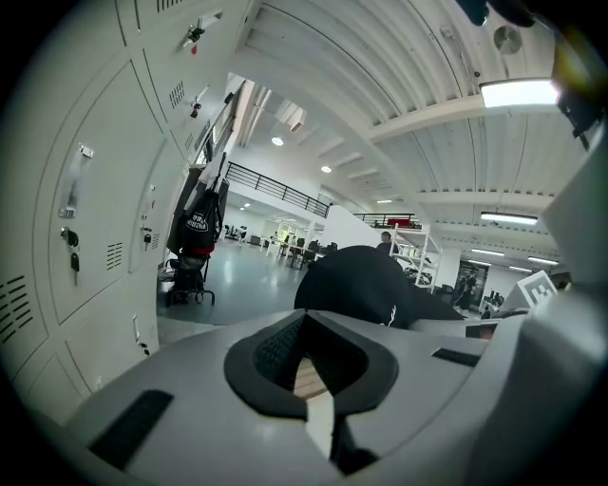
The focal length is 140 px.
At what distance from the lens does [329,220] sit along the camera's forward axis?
773.2 cm

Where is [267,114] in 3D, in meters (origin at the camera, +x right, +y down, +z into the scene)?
(-1.413, -4.854, 4.331)

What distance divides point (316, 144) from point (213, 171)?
6.777m

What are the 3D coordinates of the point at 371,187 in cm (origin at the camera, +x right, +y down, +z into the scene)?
(425.8, -336.0, 821.9)

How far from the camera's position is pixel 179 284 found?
1.063 meters

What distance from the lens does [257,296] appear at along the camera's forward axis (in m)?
2.009

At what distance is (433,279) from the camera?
9.051 feet

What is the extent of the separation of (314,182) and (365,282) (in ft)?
26.399

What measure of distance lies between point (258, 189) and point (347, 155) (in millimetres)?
4747

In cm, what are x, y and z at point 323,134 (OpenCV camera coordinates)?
(84.9, -473.2, 546.1)

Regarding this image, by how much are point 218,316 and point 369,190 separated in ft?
31.278

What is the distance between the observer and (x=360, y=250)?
179 mm

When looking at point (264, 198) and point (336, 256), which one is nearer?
point (336, 256)

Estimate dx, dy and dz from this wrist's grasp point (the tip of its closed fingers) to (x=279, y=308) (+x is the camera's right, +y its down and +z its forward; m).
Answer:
(-0.348, 0.883, 1.744)

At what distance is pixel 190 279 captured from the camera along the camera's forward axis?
1.103 m

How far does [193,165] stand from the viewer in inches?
44.24

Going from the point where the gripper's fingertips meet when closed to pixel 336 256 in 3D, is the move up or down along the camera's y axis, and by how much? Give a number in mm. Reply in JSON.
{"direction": "up", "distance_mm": 33}

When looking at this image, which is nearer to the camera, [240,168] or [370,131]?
[370,131]

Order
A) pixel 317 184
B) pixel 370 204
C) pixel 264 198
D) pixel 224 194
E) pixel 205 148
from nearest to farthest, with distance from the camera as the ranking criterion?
1. pixel 224 194
2. pixel 205 148
3. pixel 264 198
4. pixel 317 184
5. pixel 370 204

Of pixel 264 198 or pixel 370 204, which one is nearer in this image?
pixel 264 198

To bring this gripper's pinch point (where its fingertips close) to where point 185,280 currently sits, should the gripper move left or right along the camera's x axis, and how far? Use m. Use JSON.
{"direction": "left", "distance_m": 1.106}

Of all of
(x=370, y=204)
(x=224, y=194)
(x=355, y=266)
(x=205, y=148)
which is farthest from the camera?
(x=370, y=204)

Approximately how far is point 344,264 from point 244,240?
25.547 ft

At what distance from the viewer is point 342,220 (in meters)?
7.327

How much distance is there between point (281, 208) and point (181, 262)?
6.333 m

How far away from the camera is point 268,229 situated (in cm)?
748.4

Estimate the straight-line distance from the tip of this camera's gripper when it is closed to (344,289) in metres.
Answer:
0.050
